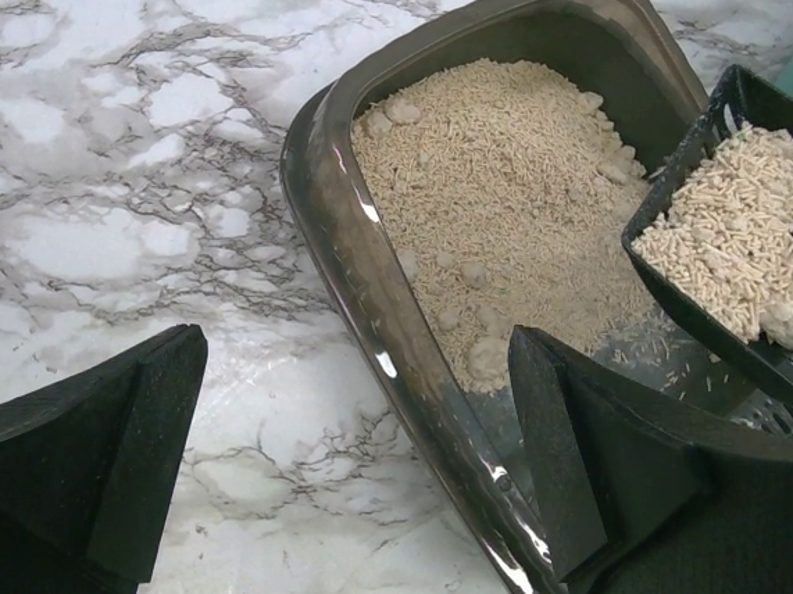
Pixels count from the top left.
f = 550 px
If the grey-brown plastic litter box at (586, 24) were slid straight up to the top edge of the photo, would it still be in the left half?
No.
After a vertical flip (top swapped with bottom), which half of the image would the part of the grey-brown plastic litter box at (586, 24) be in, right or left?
Right.
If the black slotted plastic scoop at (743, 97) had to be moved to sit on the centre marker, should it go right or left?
Left.
